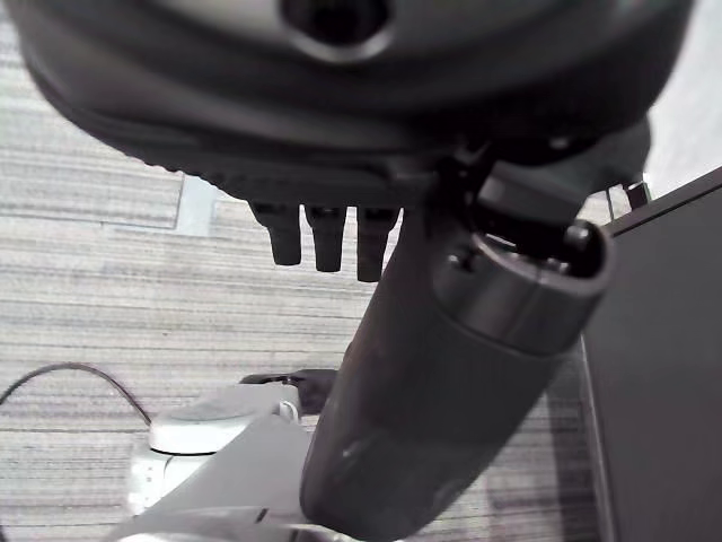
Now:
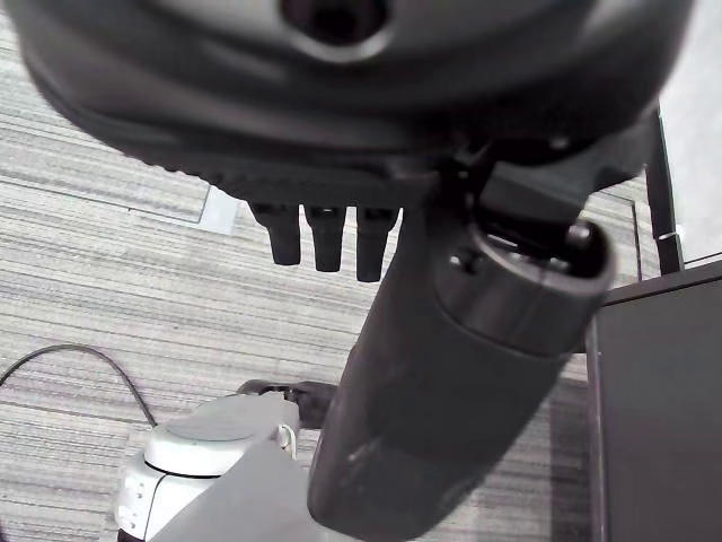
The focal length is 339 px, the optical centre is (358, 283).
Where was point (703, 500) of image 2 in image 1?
[691, 525]
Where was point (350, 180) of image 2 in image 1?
on the gripper
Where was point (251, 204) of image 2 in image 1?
on the gripper
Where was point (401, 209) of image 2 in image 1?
on the gripper
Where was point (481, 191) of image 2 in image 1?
on the gripper
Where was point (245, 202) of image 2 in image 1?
on the gripper
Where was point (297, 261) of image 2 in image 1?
on the gripper
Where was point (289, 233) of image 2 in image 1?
on the gripper
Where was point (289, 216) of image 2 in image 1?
on the gripper
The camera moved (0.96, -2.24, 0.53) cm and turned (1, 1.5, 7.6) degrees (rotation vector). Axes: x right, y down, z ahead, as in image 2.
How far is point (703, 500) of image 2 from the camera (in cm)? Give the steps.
Same point in image 1: (691, 525)
Lens distortion: too large to triangulate
Estimated depth: about 47.3 cm
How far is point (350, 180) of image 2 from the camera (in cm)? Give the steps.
Same point in image 1: it moves with the camera, so can't triangulate
Estimated depth: about 6.3 cm
